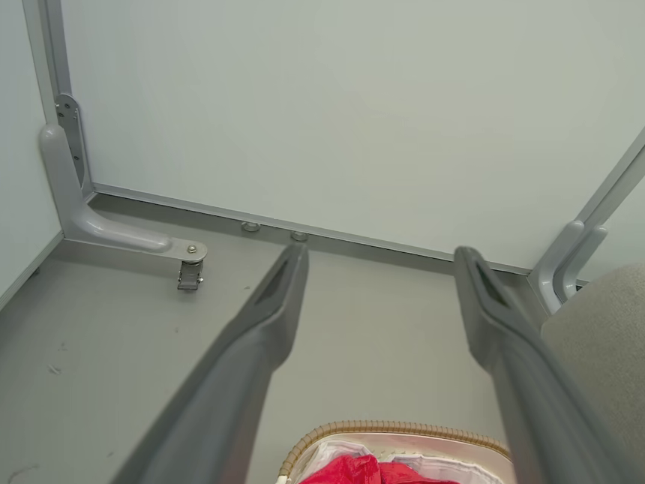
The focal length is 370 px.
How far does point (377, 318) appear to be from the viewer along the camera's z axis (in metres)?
0.741

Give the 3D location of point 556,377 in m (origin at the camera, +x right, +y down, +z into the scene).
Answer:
(0.046, 0.027, 0.064)

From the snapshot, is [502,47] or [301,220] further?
[301,220]

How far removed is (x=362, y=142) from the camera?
2.208ft

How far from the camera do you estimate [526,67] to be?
1.892 ft

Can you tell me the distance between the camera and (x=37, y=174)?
1.823 feet

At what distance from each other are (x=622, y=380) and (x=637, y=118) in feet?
1.612

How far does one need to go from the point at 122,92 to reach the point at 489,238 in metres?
0.756

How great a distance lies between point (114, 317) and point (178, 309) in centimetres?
9.8

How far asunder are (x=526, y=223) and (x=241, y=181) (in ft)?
2.002

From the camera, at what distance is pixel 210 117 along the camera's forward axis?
0.665 meters

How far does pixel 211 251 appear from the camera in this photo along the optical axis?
0.803 meters

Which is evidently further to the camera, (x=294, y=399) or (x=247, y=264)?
(x=247, y=264)

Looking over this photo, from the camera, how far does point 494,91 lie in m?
0.603

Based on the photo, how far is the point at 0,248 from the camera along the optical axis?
501 millimetres

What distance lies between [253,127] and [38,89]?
0.297 m

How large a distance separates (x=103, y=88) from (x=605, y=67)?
843mm

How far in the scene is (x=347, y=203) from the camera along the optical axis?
0.752 m

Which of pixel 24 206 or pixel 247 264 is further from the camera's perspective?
pixel 247 264

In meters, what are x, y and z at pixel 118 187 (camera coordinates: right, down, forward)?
(-0.393, -0.106, 0.759)

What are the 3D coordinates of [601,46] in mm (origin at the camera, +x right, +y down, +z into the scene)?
(455, -325, 545)
